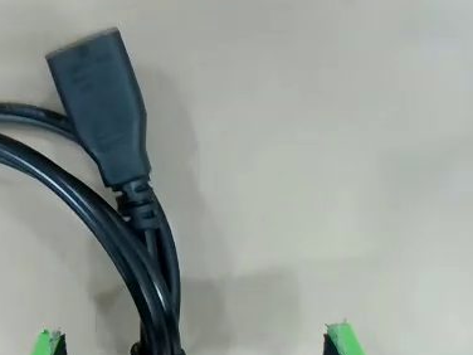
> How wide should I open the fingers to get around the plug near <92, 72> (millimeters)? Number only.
21
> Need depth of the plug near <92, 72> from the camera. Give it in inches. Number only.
4.8
